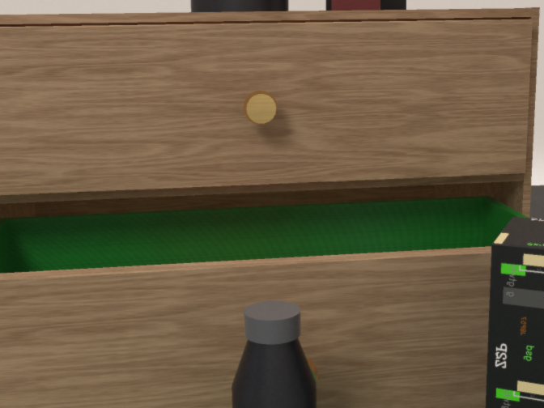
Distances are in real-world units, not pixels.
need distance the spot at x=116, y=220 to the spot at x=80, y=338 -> 268 mm
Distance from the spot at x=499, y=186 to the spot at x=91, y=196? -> 388 mm
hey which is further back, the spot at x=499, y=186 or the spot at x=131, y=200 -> the spot at x=131, y=200
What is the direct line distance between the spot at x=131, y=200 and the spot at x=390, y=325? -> 511 mm
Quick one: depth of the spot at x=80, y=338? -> 485 mm
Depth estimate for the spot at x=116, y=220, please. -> 744 mm
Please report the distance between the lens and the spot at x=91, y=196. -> 676 mm
